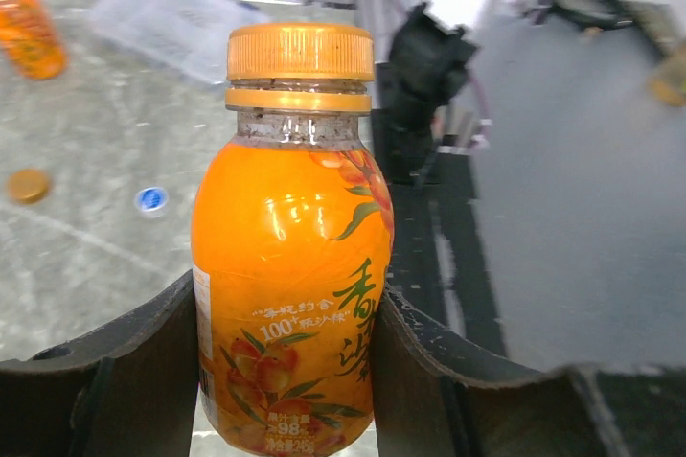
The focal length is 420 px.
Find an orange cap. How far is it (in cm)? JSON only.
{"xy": [292, 50], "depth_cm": 9.5}
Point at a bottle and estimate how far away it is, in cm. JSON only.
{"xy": [292, 227], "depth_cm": 9.8}
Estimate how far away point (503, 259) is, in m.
0.46
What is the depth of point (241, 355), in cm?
10.9
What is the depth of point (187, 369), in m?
0.12
